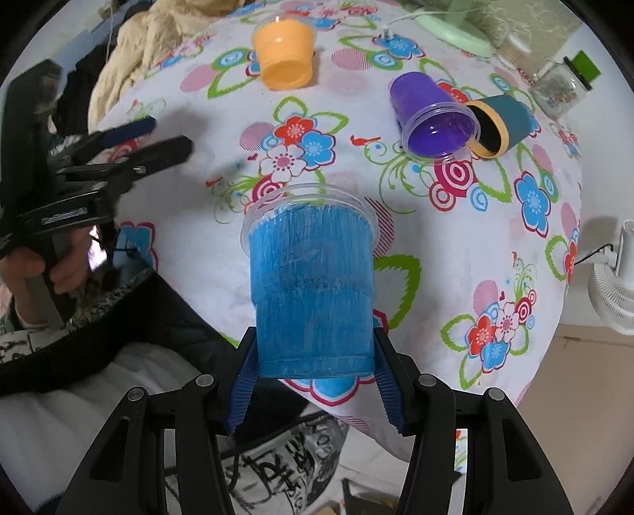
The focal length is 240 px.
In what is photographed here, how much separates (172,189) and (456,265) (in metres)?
0.28

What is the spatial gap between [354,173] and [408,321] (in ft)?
0.45

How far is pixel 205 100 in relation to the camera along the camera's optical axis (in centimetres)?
21.6

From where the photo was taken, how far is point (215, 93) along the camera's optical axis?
0.22 m

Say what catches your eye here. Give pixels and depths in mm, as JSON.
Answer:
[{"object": "blue cup", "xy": [313, 289], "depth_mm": 93}]

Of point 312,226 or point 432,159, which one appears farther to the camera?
point 432,159

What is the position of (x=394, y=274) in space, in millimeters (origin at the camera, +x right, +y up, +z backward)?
(66, -3, -197)

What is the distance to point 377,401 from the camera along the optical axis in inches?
7.37

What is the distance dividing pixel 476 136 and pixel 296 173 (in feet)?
0.57

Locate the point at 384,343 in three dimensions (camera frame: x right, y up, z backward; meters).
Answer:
(0.030, -0.031, -0.099)

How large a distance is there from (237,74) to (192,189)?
16.8 centimetres

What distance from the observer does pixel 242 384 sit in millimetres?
79

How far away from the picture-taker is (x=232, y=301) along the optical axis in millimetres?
196

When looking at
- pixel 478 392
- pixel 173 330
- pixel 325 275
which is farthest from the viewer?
pixel 173 330

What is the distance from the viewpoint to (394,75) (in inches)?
8.55

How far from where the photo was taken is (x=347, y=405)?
0.614 ft

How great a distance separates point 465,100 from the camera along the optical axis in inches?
8.46

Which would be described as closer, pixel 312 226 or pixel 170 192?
pixel 312 226
